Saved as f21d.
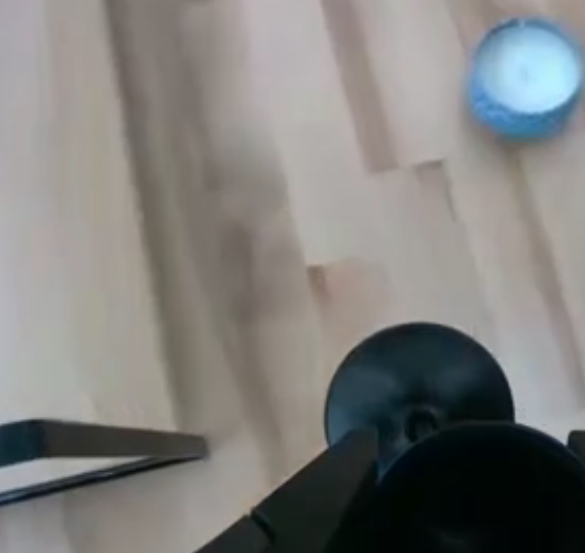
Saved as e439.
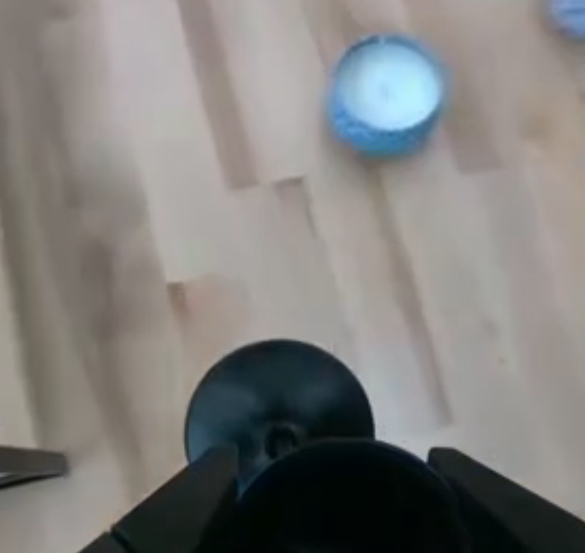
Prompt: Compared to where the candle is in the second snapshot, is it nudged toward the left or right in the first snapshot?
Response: right

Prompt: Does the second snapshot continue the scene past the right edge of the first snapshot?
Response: yes

